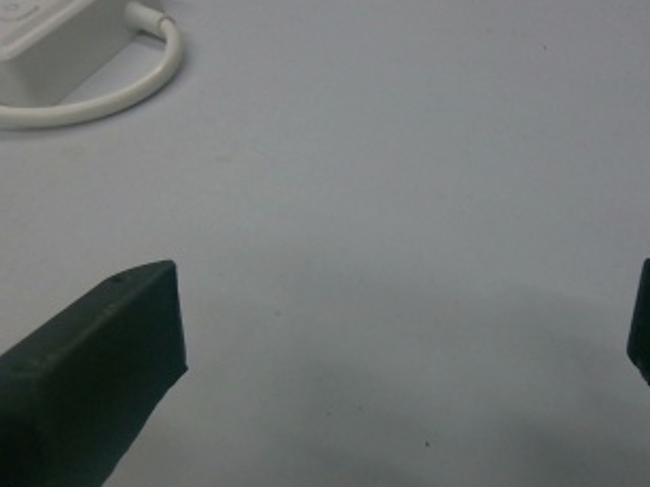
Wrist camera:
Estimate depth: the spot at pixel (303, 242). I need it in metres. About 0.150 m from the camera.
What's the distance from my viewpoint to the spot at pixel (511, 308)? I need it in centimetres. 13.0 cm.
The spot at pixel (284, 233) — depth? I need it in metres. It's about 0.152 m away.
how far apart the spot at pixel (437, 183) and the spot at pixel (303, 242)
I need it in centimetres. About 5.2 cm, straight-line.
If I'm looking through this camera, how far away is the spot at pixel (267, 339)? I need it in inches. Looks like 5.1 in.
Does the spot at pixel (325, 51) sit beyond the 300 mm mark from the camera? no
